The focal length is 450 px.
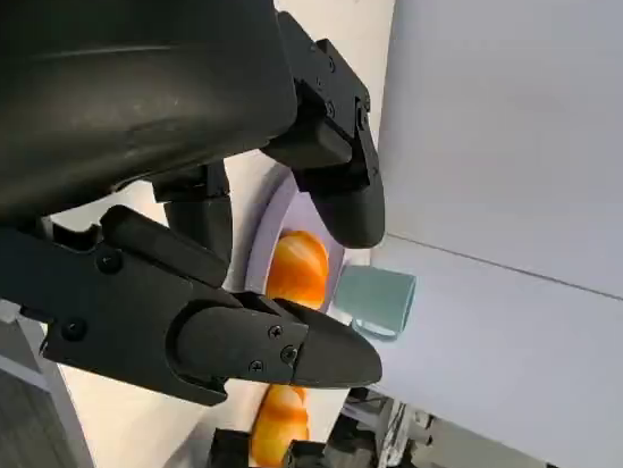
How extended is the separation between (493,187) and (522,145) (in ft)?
0.22

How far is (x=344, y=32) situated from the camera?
0.41 meters

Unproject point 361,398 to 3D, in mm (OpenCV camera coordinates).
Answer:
(189, 626, 1691)

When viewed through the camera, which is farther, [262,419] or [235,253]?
[262,419]

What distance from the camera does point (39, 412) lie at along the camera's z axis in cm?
109.3

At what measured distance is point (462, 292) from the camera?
2.266 ft

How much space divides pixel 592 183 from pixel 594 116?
81 mm

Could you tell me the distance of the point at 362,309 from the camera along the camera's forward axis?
58.1 cm

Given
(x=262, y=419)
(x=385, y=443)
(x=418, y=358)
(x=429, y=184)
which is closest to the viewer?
(x=262, y=419)

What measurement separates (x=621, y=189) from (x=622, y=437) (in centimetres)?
42.0

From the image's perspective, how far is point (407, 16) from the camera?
1.712 ft

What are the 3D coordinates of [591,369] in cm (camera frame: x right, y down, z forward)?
(40.8, 19.9, 64.9)

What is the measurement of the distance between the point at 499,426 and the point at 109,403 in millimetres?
762

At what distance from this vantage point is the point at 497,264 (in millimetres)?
637

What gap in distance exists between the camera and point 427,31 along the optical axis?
0.52 metres

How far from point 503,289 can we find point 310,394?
1.039 ft

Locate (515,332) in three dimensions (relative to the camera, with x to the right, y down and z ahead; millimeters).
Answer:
(310, 150, 679)

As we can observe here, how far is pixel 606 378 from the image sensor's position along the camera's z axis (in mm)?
644

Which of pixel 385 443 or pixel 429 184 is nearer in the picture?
pixel 429 184

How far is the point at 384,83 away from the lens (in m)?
0.56

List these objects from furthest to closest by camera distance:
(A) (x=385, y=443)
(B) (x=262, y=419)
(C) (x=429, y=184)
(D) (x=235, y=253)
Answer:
(A) (x=385, y=443)
(C) (x=429, y=184)
(B) (x=262, y=419)
(D) (x=235, y=253)

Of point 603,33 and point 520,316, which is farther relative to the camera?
point 520,316

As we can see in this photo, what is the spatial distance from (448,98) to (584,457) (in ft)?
2.09
